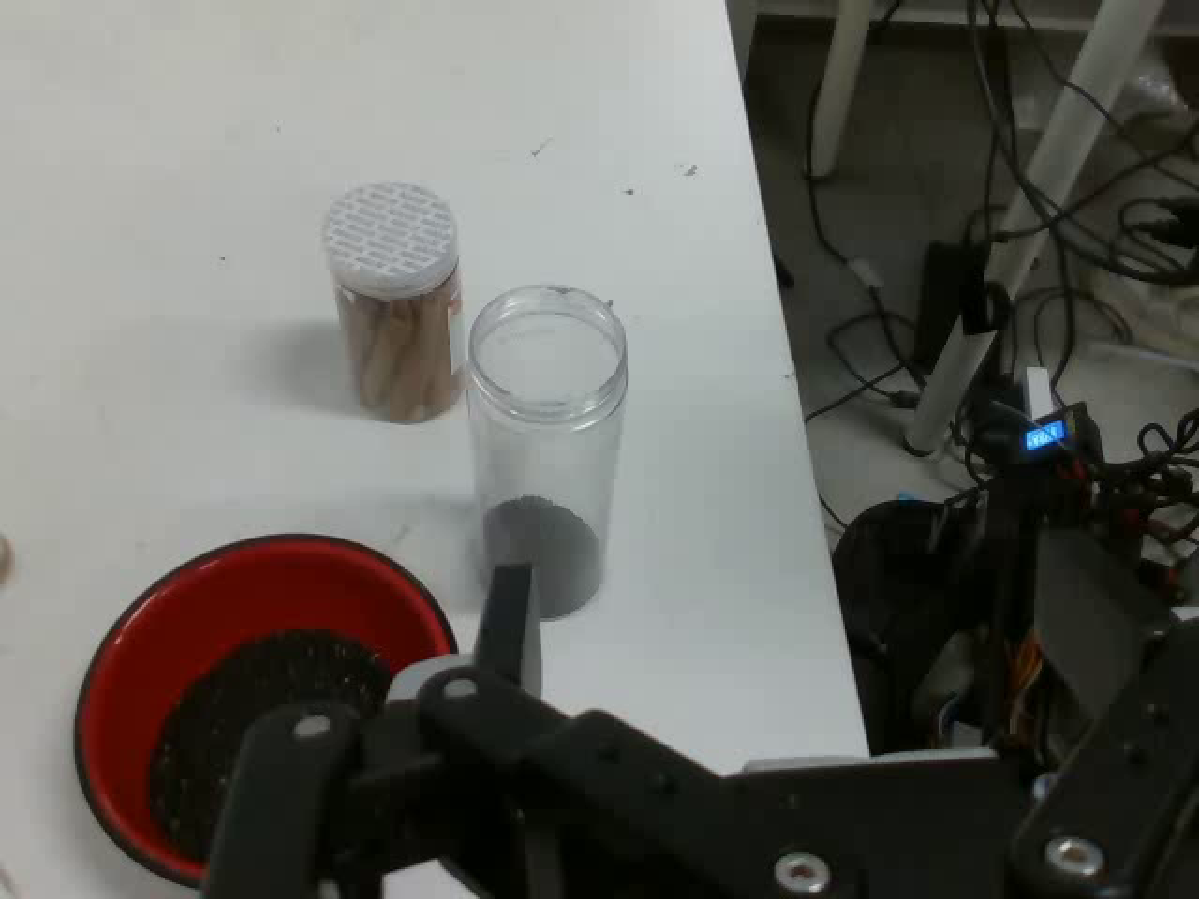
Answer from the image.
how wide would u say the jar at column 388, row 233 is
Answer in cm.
~6.0 cm
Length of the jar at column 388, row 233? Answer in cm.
~13.2 cm
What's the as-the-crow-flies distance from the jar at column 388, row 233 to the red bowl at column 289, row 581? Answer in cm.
~17.1 cm
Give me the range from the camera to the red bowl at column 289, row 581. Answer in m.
~0.521 m
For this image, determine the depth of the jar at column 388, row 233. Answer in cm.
~54.3 cm
